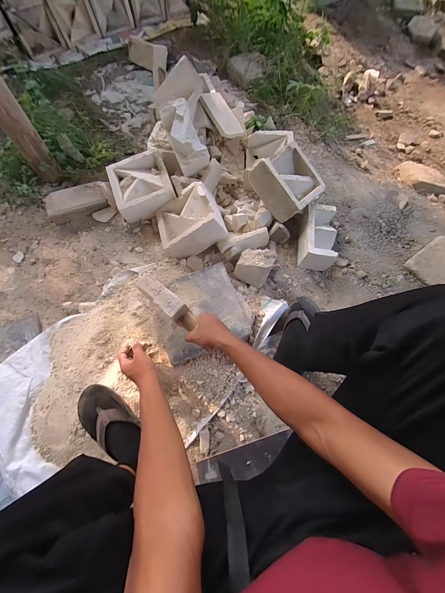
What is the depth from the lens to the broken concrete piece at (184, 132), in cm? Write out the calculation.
Edges: (170, 101), (199, 172)
True span parallel to the image plane ≈ 27.2 cm
Apparent span = sqrt((199 - 170)^2 + (172 - 101)^2) = 77 px
Focal length ≈ 240 px
Depth = focal length * true span / apparent span = 240 * 27.2 / 77 = 84.8 cm
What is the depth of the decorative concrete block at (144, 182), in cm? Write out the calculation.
Edges: (129, 157), (152, 217)
True span parallel to the image plane ≈ 23.7 cm
Apparent span = sqrt((152 - 129)^2 + (217 - 157)^2) = 64 px
Depth = focal length * true span / apparent span = 240 * 23.7 / 64 = 88.9 cm
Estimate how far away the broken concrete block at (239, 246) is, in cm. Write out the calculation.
Edges: (220, 254), (268, 231)
True span parallel to the image plane ≈ 18.0 cm
Apparent span = sqrt((268 - 220)^2 + (254 - 231)^2) = 53 px
Depth = focal length * true span / apparent span = 240 * 18.0 / 53 = 81.5 cm
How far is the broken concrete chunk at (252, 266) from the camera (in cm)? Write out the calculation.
Edges: (267, 248), (248, 284)
True span parallel to the image plane ≈ 13.5 cm
Apparent span = sqrt((267 - 248)^2 + (284 - 248)^2) = 41 px
Depth = focal length * true span / apparent span = 240 * 13.5 / 41 = 79.0 cm
